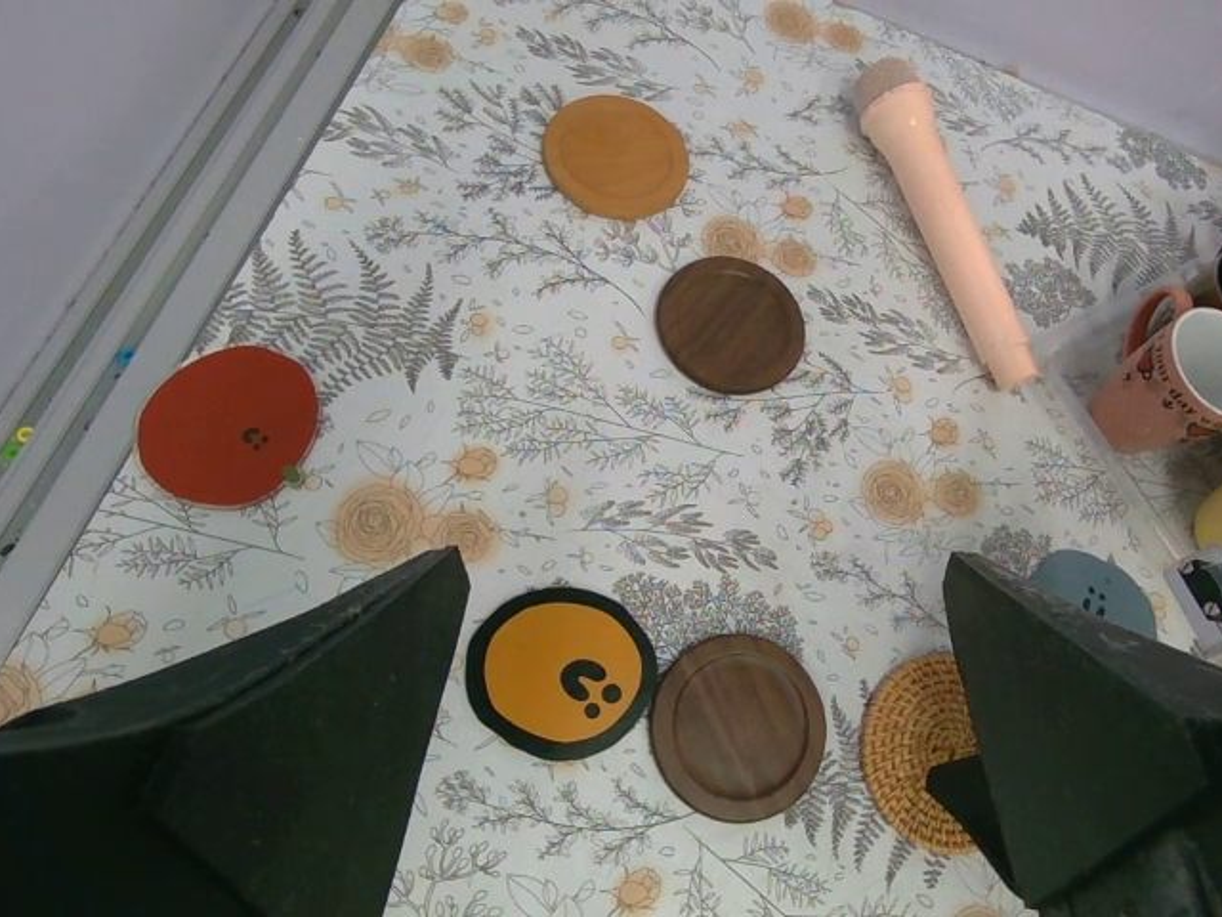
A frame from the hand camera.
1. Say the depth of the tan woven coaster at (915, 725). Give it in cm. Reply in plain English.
From where the picture was taken, the tan woven coaster at (915, 725) is about 43 cm away.
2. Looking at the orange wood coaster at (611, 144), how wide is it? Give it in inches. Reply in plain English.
The breadth of the orange wood coaster at (611, 144) is about 3 in.
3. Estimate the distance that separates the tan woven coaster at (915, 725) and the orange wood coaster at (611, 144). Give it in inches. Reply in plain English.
The direct distance between the tan woven coaster at (915, 725) and the orange wood coaster at (611, 144) works out to 15 in.
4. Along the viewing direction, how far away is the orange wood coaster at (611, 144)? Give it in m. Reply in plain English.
Seen from the camera, the orange wood coaster at (611, 144) lies at a depth of 0.51 m.
